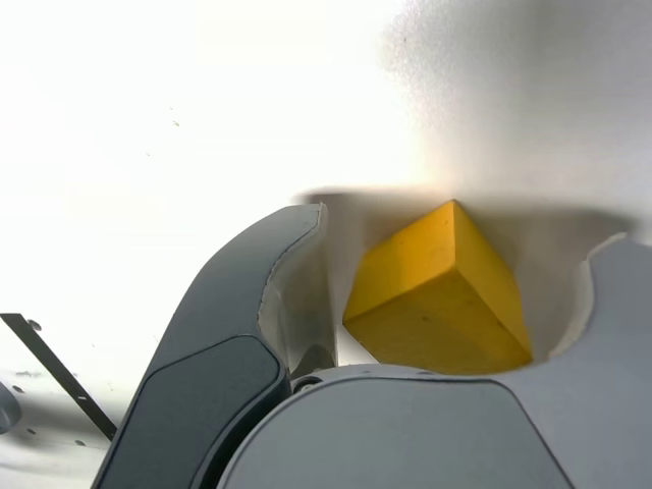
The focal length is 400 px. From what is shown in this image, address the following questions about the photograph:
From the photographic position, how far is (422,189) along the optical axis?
0.442 feet

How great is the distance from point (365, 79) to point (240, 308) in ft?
0.261

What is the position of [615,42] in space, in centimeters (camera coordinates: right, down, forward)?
(7.4, -5.2, 10.0)

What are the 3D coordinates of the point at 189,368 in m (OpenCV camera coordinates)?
(-0.024, 0.022, 0.071)

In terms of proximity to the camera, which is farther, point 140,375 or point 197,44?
point 140,375

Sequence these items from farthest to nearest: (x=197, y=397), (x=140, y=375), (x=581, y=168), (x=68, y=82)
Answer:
1. (x=140, y=375)
2. (x=68, y=82)
3. (x=581, y=168)
4. (x=197, y=397)

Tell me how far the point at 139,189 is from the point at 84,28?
60mm

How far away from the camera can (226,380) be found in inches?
2.66

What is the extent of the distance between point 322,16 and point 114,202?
0.384 ft

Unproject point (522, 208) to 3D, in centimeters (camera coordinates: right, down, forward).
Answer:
(6.5, -1.2, 13.0)

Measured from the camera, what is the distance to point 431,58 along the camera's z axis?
11.2 cm

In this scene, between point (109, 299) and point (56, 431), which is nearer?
point (109, 299)

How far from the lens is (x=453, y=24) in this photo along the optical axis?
0.350 ft

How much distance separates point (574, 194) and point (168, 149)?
0.141 metres

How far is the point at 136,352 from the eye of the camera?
9.17 inches

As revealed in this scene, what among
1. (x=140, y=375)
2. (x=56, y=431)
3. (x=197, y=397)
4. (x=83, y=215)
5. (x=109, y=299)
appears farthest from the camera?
(x=56, y=431)

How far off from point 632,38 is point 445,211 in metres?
0.064

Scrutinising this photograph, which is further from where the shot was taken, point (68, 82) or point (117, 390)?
point (117, 390)

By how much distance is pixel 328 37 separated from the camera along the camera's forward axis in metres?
0.116

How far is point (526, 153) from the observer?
120 millimetres

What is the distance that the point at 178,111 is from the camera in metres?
0.141

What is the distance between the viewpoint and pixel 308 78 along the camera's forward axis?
124 mm

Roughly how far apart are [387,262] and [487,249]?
0.035 m
